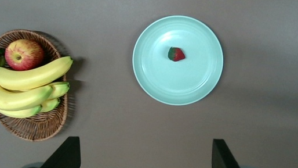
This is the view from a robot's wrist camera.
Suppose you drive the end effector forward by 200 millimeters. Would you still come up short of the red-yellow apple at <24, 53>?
Yep.
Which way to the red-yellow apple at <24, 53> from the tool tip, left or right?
left
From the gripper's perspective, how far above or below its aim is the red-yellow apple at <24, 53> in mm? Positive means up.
61
